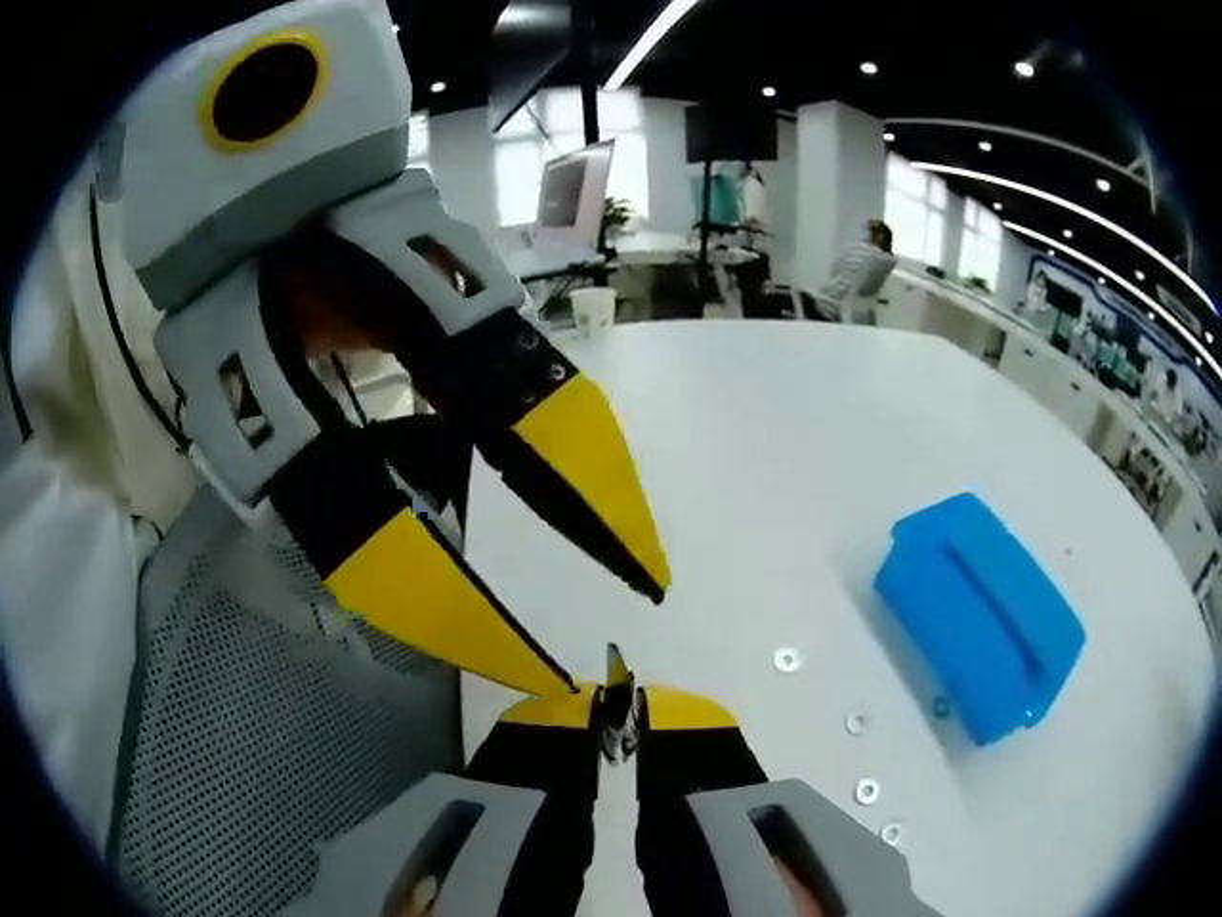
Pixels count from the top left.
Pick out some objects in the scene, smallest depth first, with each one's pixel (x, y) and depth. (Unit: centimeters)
1. metal washer: [787, 660]; 20.9 cm
2. white cup: [592, 308]; 57.1 cm
3. computer monitor: [573, 188]; 65.2 cm
4. green potted plant: [617, 214]; 267.3 cm

